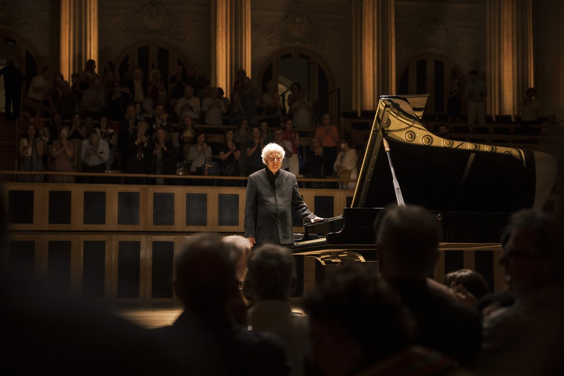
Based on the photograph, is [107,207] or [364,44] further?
[364,44]

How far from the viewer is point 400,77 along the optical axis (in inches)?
739

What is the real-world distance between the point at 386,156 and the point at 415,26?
12709 mm

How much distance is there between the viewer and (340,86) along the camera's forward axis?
18.4 metres

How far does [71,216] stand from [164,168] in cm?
153

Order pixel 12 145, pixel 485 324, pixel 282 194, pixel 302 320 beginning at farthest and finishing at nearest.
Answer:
pixel 12 145
pixel 282 194
pixel 302 320
pixel 485 324

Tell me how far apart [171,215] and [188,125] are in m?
1.57

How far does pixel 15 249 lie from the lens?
33.3ft

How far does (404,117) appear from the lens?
7035 mm

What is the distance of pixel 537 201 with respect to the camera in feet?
24.7

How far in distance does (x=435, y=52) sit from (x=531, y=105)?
4478 millimetres

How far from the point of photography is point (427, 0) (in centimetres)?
1878

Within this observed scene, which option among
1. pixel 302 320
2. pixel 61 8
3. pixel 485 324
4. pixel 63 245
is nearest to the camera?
pixel 485 324

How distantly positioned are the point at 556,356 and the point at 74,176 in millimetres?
9988

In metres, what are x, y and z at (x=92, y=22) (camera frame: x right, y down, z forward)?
(-4.36, -3.80, 16.55)

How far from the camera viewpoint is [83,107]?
1227 centimetres

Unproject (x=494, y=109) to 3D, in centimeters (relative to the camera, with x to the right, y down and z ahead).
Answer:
(521, -194, 1767)

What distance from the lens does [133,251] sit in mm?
10578

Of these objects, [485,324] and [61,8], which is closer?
[485,324]

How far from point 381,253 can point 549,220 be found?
1.80ft

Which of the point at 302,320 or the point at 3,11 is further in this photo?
the point at 3,11

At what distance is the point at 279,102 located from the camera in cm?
1416

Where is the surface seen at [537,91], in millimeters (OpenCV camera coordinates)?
(6464, -2445, 18219)
